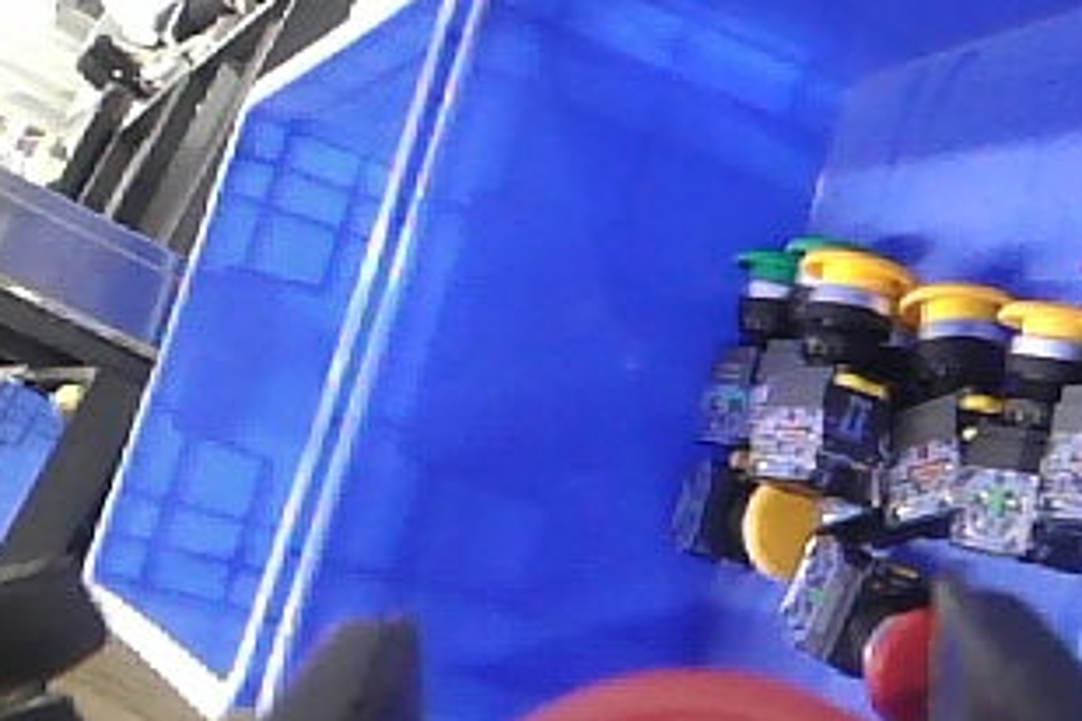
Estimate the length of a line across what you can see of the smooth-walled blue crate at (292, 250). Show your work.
Real size ≈ 32.0 cm
Opposite edges: (158, 666), (357, 31)
Apparent size = √((357 − 158)² + (666 − 31)²) = 665 px
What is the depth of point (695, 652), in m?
0.658
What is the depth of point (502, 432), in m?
0.644
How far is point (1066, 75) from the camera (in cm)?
56.5
